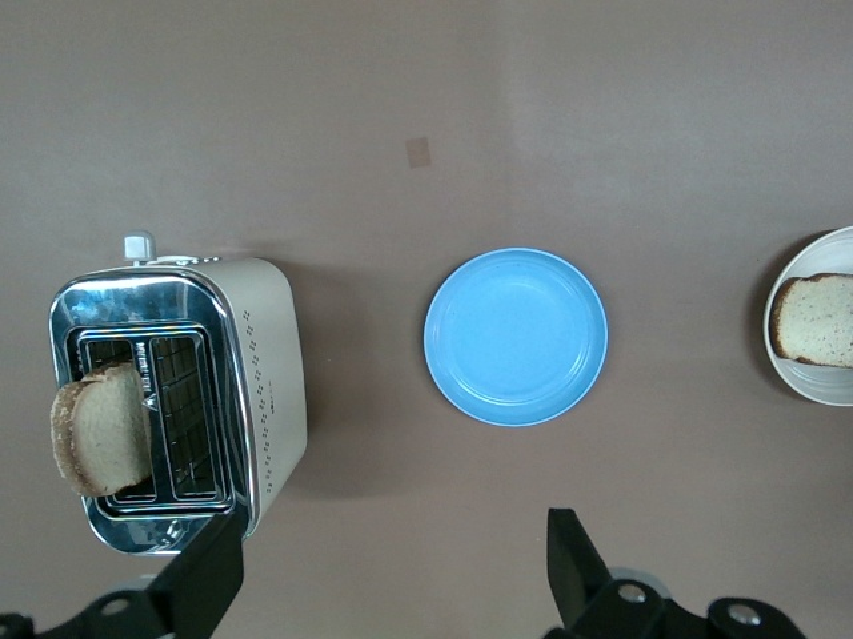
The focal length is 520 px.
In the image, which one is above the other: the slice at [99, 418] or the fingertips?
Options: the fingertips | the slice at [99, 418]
the slice at [99, 418]
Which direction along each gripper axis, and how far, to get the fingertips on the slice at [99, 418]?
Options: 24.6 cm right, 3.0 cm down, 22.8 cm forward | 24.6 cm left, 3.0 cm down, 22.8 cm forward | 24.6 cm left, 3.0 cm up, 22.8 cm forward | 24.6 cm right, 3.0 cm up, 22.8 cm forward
24.6 cm left, 3.0 cm down, 22.8 cm forward
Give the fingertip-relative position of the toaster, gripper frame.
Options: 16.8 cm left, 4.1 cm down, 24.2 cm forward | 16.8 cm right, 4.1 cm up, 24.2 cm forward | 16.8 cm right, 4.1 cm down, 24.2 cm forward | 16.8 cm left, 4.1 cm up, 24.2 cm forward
16.8 cm left, 4.1 cm up, 24.2 cm forward
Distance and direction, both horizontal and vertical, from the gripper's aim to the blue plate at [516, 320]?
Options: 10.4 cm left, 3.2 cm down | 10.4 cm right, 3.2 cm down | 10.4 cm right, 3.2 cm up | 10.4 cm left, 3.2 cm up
10.4 cm right, 3.2 cm up
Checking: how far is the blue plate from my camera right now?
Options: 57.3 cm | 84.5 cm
57.3 cm
